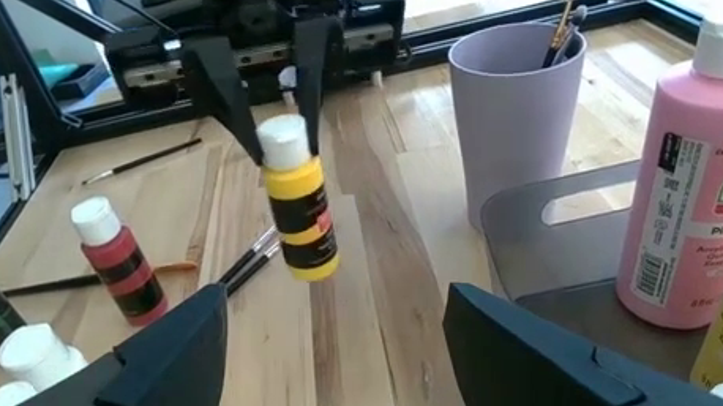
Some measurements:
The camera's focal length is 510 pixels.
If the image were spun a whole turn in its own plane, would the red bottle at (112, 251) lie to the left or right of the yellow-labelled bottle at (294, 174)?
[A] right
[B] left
B

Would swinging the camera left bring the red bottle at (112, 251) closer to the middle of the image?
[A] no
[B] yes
B

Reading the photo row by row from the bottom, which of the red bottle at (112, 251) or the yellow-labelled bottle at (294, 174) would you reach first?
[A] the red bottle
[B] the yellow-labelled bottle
A

